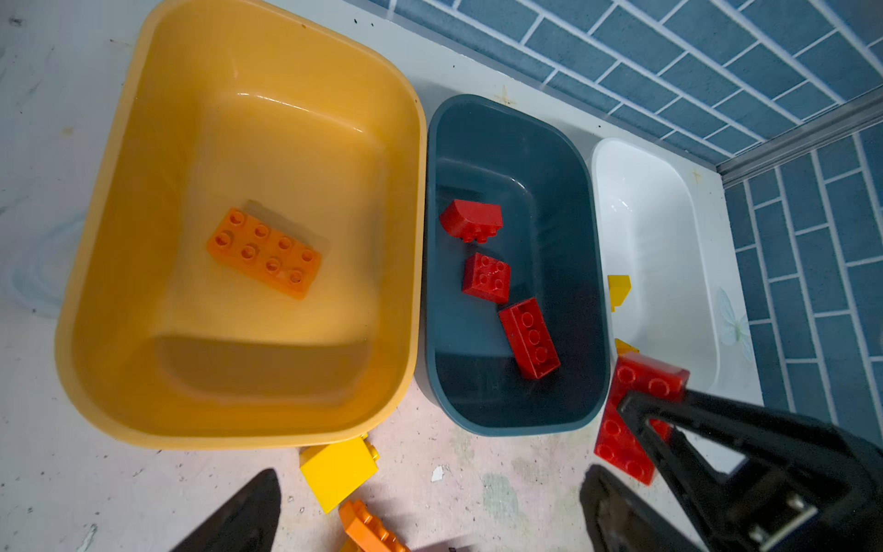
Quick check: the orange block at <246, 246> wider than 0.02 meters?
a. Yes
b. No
a. Yes
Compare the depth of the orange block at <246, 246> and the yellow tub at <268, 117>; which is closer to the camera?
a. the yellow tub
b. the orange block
b. the orange block
